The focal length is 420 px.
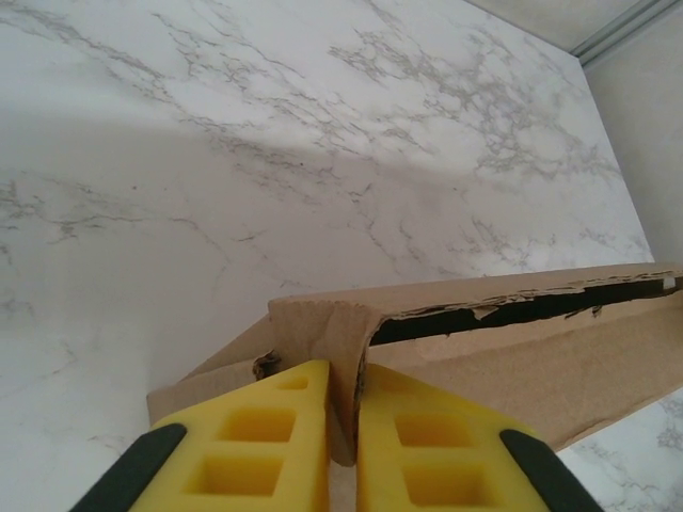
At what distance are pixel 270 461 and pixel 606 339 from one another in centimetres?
19.8

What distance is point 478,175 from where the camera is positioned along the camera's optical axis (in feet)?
1.500

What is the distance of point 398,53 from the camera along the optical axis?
17.67 inches

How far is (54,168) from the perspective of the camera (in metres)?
0.236

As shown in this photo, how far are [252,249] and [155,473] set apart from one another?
0.237 meters

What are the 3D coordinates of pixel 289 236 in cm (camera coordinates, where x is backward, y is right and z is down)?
(-30.5, -3.7, -1.3)

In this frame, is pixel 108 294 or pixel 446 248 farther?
pixel 446 248

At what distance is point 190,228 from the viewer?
267 millimetres

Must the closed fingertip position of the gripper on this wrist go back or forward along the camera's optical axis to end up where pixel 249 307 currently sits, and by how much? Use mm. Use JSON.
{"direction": "forward", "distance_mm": 176}

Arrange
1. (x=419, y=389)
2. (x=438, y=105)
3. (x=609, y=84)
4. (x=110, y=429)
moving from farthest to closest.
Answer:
(x=609, y=84) > (x=438, y=105) > (x=110, y=429) > (x=419, y=389)

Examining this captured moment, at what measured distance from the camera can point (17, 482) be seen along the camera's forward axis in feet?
0.615

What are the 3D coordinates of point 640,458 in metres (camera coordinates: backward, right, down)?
(-0.454, 0.330, 0.224)

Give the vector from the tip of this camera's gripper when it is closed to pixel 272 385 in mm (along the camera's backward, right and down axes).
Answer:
(17, -14, -5)

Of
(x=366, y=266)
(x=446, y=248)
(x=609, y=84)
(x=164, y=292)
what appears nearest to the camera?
(x=164, y=292)

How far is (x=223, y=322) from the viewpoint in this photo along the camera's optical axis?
260 mm

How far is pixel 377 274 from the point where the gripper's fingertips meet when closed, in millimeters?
244

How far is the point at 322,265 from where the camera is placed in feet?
1.025

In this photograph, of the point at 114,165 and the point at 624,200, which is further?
the point at 624,200

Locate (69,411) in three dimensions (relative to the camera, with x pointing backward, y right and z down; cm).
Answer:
(-20.5, -13.4, 7.8)

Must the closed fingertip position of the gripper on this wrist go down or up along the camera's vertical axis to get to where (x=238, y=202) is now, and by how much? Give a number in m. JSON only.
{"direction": "up", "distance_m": 0.066}

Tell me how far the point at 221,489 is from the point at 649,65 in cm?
90.0

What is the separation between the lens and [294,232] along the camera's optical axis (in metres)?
0.308

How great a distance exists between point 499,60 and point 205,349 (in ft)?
1.804

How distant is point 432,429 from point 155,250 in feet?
0.733

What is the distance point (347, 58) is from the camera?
0.402 metres

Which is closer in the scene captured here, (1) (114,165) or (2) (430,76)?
(1) (114,165)

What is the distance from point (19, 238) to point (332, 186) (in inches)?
8.24
